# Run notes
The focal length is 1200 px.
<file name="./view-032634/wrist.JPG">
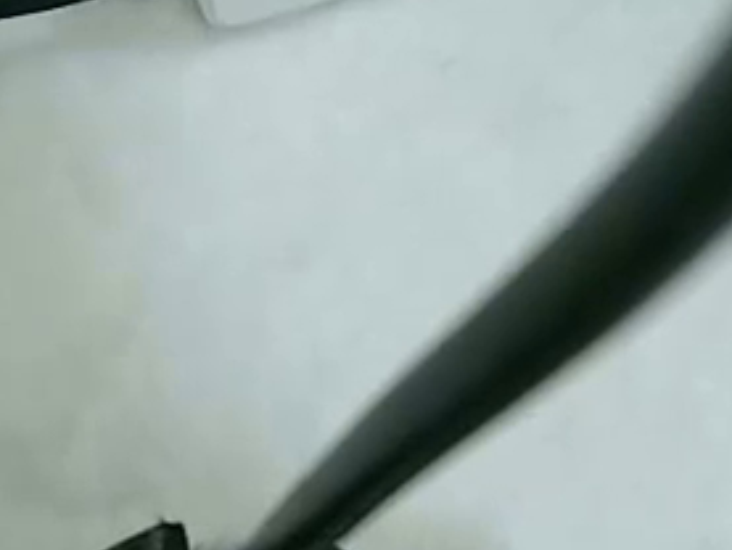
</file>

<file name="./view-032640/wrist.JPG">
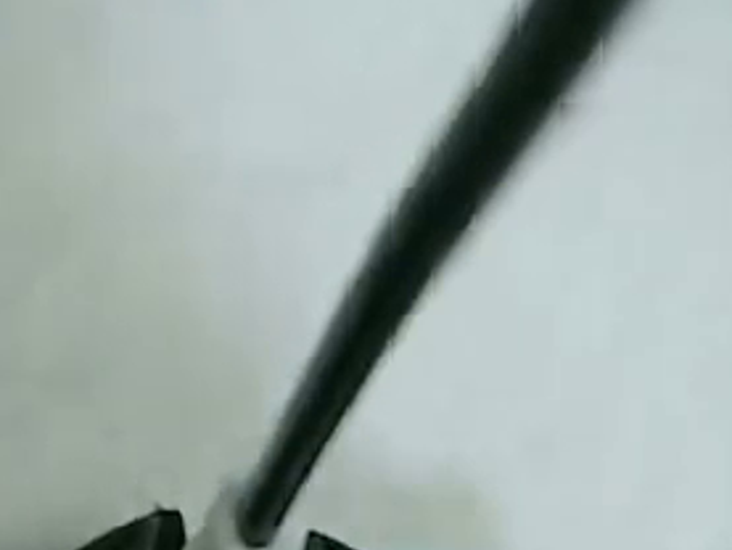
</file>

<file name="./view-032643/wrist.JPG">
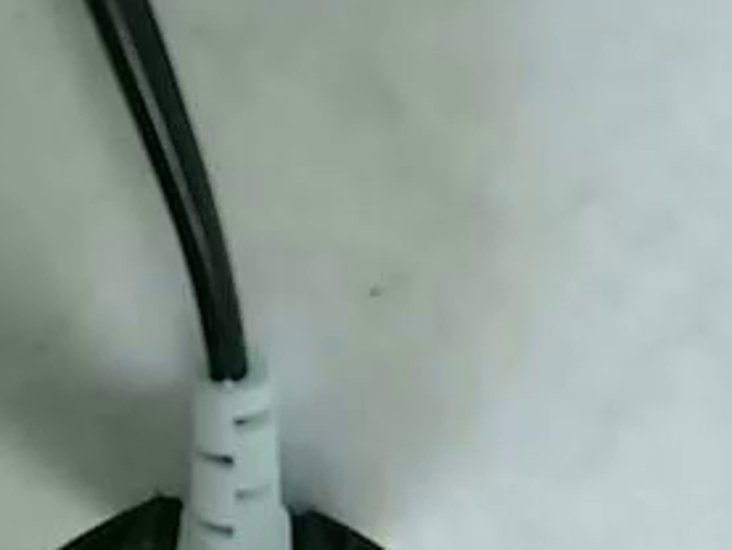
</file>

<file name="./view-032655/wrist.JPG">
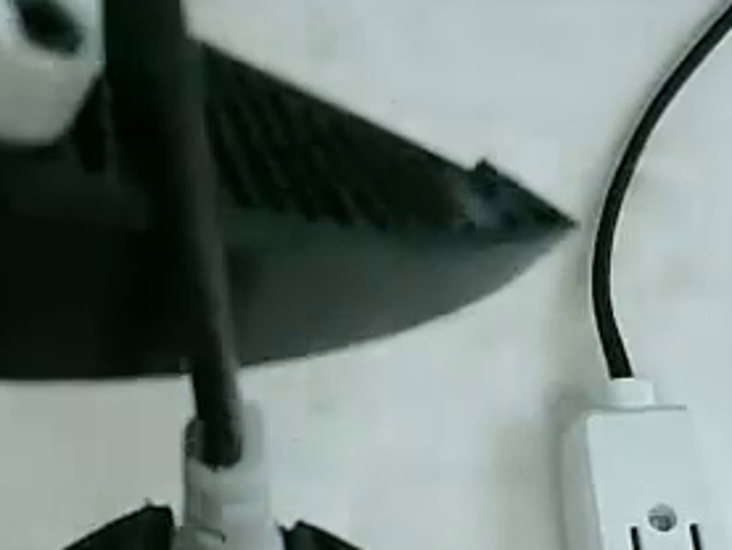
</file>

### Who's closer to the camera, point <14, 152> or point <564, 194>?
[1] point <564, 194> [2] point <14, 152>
2

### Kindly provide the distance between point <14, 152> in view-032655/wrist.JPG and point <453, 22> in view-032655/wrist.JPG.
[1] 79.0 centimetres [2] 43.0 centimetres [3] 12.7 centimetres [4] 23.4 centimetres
4

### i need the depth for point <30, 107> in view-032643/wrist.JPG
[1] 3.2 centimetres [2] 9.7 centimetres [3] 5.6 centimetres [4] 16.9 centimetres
2

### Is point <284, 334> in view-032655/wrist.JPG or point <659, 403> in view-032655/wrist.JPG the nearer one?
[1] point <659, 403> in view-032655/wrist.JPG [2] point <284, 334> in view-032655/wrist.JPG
2

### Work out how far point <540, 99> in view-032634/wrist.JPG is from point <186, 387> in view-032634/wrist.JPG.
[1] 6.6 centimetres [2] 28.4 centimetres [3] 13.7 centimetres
1

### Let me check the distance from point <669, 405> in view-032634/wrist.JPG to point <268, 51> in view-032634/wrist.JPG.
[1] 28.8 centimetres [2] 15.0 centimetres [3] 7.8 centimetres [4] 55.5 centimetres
3

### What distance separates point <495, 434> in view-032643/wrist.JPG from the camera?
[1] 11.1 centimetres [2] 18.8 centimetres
1

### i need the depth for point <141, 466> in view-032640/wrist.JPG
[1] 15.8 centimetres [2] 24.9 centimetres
1

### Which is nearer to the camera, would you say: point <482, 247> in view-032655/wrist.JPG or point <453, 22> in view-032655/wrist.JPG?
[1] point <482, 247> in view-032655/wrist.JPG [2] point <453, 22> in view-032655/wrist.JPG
1

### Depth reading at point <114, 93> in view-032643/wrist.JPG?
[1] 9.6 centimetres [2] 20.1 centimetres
1

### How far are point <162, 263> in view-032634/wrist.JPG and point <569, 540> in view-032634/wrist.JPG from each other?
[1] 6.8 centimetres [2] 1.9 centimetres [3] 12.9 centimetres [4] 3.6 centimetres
1

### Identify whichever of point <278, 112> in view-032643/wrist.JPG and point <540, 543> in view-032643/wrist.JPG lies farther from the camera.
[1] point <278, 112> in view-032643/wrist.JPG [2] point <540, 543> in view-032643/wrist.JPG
2

